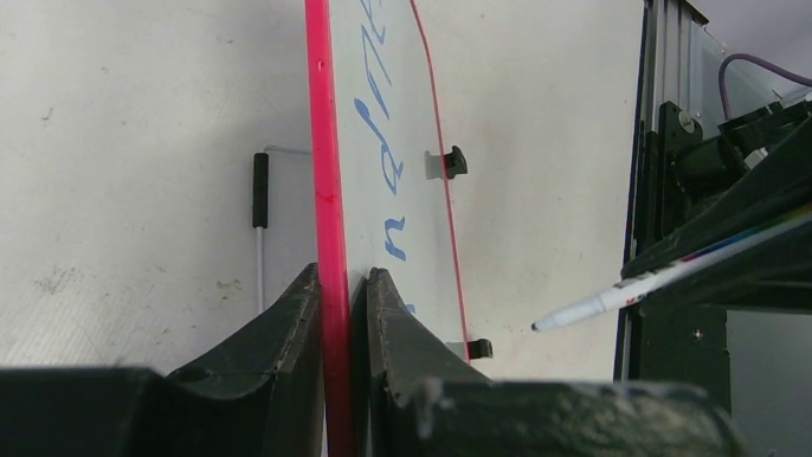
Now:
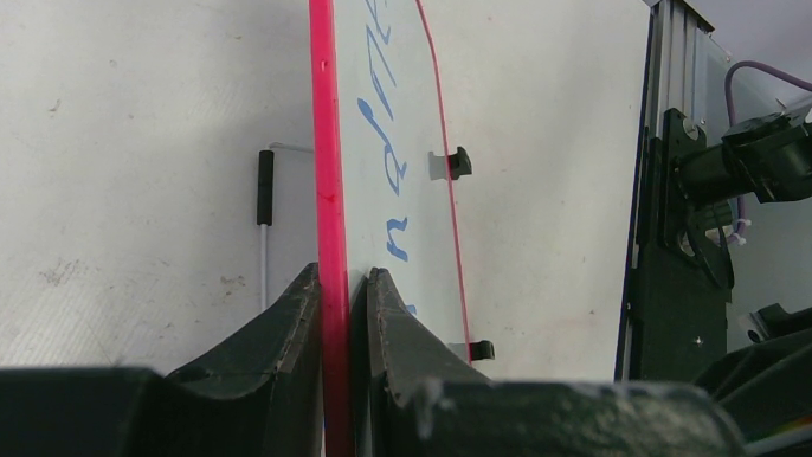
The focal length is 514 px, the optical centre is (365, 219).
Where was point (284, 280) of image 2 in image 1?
[281, 283]
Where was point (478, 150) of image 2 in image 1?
[474, 149]
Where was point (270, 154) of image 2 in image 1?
[265, 157]
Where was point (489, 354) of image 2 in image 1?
[487, 353]
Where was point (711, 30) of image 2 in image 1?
[706, 22]
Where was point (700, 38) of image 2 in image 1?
[694, 30]
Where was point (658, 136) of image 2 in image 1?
[654, 130]
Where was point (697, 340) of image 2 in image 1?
[697, 333]
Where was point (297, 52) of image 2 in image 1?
[290, 55]
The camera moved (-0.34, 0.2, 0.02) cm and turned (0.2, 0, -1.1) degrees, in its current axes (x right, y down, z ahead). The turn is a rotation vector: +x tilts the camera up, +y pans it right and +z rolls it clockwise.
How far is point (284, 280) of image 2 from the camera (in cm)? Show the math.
In image 1: (281, 283)
Lens distortion: small
Corrected for the turn = (281, 283) rotated by (-0.2, 0, 1.1) degrees = (280, 283)
Shift in x = 280 - 284 = -4 px, too small to triangulate
Estimated depth: about 34.7 cm
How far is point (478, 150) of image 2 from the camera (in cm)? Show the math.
In image 1: (474, 149)
Lens distortion: small
Corrected for the turn = (474, 149) rotated by (-0.2, 0, 1.1) degrees = (475, 153)
Shift in x = 475 - 478 = -3 px, too small to triangulate
Estimated depth: about 46.5 cm
